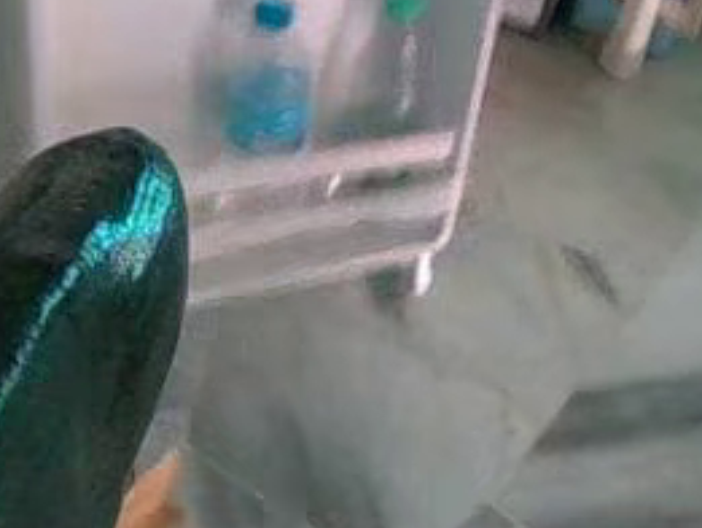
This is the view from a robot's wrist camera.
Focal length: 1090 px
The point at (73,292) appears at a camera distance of 8 centimeters.
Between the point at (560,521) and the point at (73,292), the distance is 108 centimeters.
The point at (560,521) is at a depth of 110 centimeters.
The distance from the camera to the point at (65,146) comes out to 10 centimeters.
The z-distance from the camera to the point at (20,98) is 72 centimeters.
